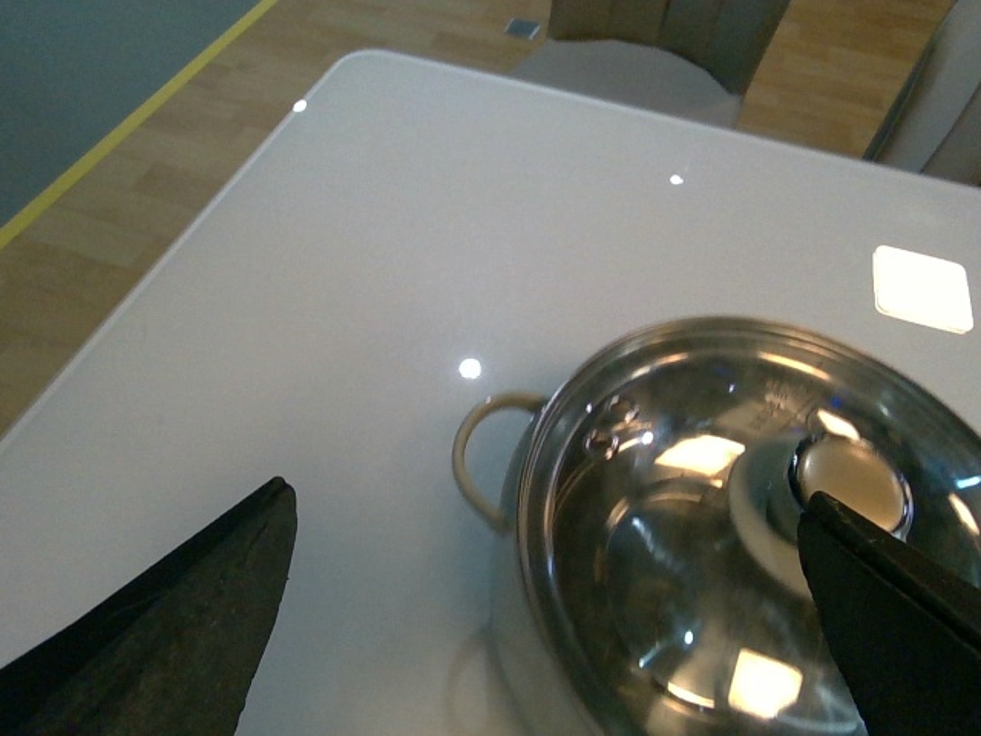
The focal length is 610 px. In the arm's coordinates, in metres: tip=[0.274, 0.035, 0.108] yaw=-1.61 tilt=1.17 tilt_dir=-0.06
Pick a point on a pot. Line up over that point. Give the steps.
Pot: at (528, 615)
Going straight down, the gripper lands at: (463, 734)
Error right in the image ≈ 0.020 m
Error up in the image ≈ 0.030 m
Image right, in the arm's axes = (cos(yaw), sin(yaw)) = (cos(-1.61), sin(-1.61)) = (-0.039, -0.999)
Image up, in the arm's axes = (-sin(yaw), cos(yaw)) = (0.999, -0.039)
Move = error right × image right + error up × image up = 0.020 × (-0.039, -0.999) + 0.030 × (0.999, -0.039) = (0.029, -0.021) m
New position = tip + move = (0.274, 0.035) + (0.029, -0.021) = (0.303, 0.014) m
Distance to move = √(0.029² + (-0.021)²) = 0.036 m
Lined up already (within 0.02 m)? 0.036 ≥ 0.02, so no
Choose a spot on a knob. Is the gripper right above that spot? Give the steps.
Knob: at (851, 483)
Going straight down, the gripper lands at: (463, 734)
Error right in the image ≈ 0.128 m
Error up in the image ≈ 0.058 m
Image right, in the arm's axes = (cos(yaw), sin(yaw)) = (cos(-1.61), sin(-1.61)) = (-0.039, -0.999)
Image up, in the arm's axes = (-sin(yaw), cos(yaw)) = (0.999, -0.039)
Move = error right × image right + error up × image up = 0.128 × (-0.039, -0.999) + 0.058 × (0.999, -0.039) = (0.053, -0.130) m
New position = tip + move = (0.274, 0.035) + (0.053, -0.130) = (0.327, -0.095) m
Distance to move = √(0.053² + (-0.130)²) = 0.140 m
Lined up (within 0.02 m)? 0.140 ≥ 0.02, so no
